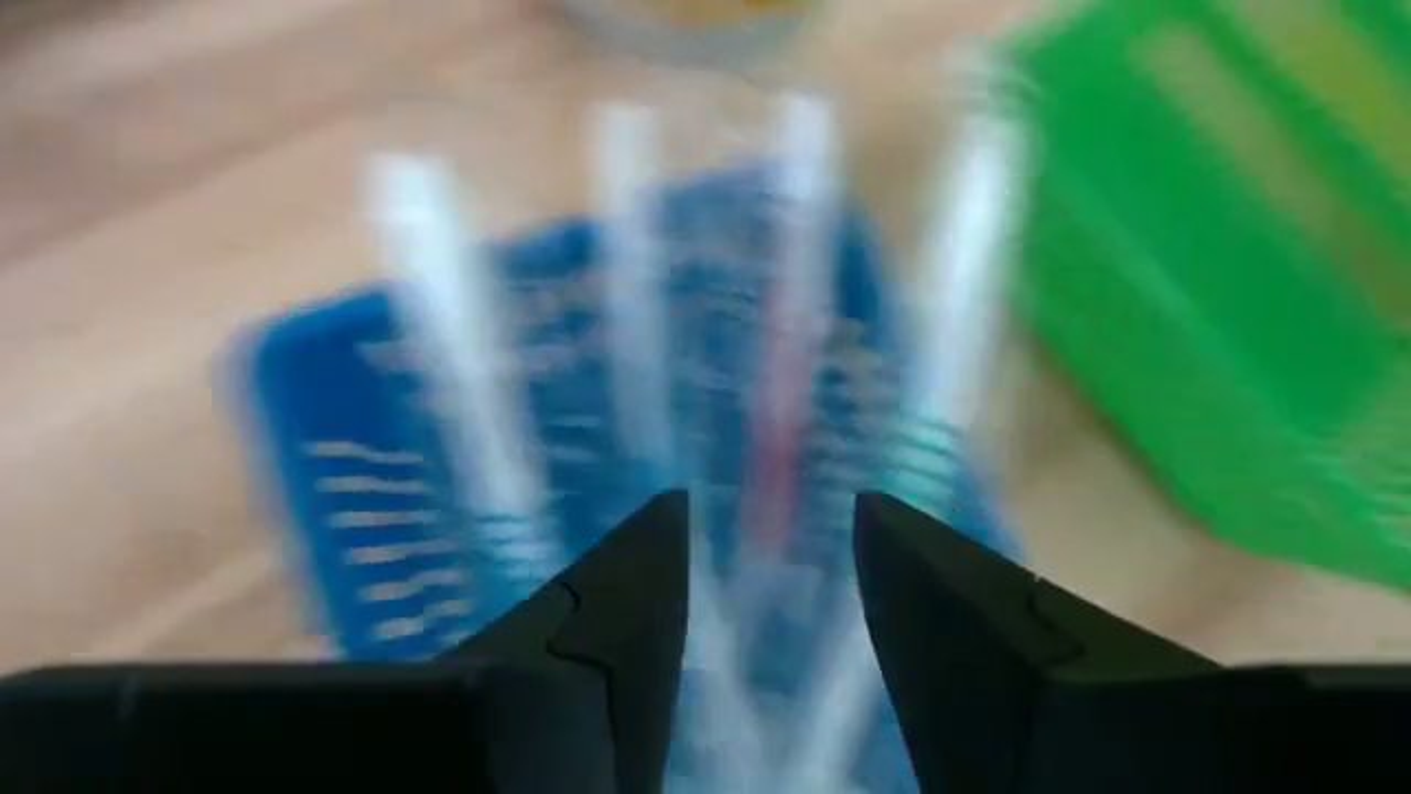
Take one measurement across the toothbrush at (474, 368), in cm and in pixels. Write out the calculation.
Actual size: about 1.9 cm
Edge pixels: (430, 381), (511, 359)
Size in pixels = sqrt((511 - 430)^2 + (381 - 359)^2) = 84 px
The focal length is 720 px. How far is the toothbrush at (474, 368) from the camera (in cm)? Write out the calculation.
Distance from the camera = focal length * actual size / size in pixels = 720 * 1.9 / 84 = 16.3 cm
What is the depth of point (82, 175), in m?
0.174
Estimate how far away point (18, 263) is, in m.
0.168
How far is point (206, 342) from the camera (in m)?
0.171
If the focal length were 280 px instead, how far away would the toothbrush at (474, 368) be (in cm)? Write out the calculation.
Distance from the camera = focal length * actual size / size in pixels = 280 * 1.9 / 84 = 6.3 cm
